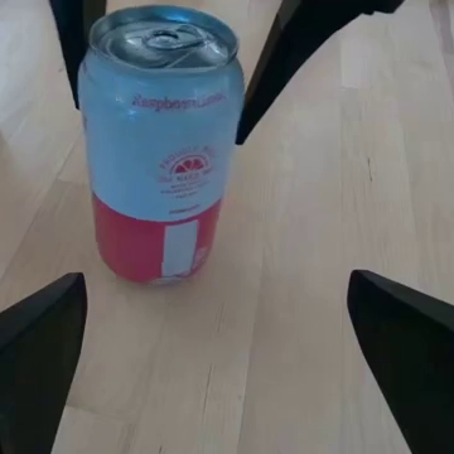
Q1. State the lateral offset of the can with respect to the gripper tips. [metres]
A1. About 0.015 m to the left.

Q2. How far should I advance the hand so its fingertips are level with the can in metres?
A2. That'd be 0.047 m.

Q3. How much up or down, in tool terms, separates the jaws' aim from the can in metres?
A3. Target offset 0.032 m up.

